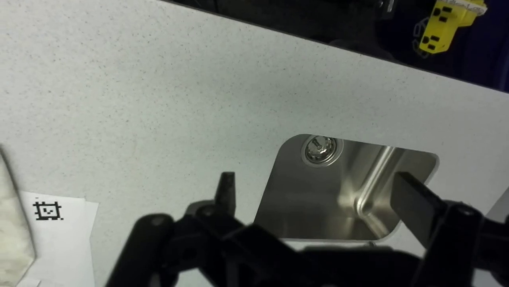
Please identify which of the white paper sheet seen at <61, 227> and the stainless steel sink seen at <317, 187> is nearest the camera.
The white paper sheet
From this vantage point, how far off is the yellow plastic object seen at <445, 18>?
413 millimetres
